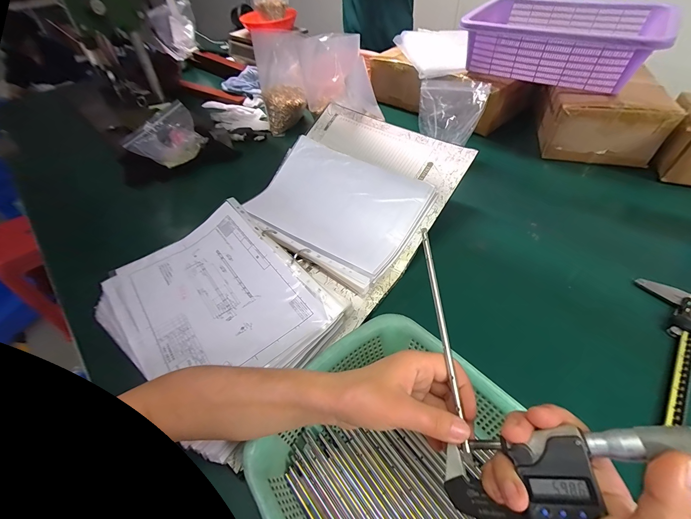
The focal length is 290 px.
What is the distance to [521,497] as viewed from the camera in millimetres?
173

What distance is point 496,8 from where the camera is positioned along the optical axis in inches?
30.78

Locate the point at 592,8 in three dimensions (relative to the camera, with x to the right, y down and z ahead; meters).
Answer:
(0.611, -0.619, 0.728)

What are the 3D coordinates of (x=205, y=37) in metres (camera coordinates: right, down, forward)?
(-0.773, -1.224, 1.628)

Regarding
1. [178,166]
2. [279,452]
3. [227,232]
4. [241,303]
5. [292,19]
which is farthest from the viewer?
[292,19]

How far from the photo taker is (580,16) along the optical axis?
0.745 metres

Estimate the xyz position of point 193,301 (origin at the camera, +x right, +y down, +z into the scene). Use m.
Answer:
(-0.226, 0.062, 0.438)

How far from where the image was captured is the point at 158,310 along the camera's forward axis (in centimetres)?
42.8

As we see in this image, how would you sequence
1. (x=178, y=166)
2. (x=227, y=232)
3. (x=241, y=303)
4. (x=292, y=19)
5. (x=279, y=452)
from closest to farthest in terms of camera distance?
(x=279, y=452) → (x=241, y=303) → (x=227, y=232) → (x=178, y=166) → (x=292, y=19)

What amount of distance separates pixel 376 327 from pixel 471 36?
72.6 centimetres

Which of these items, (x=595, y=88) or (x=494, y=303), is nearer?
(x=494, y=303)

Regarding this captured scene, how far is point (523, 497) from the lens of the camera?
173mm

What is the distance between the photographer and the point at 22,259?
1.127 metres

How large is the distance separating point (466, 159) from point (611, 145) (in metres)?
0.340

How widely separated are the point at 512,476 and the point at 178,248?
0.541 m

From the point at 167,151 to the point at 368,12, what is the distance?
0.988 meters

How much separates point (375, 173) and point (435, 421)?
1.550 ft

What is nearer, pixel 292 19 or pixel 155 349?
pixel 155 349

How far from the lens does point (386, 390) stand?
21.2 centimetres

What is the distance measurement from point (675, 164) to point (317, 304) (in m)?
0.741

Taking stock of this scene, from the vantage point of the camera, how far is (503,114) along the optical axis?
77.5cm

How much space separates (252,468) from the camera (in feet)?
0.836
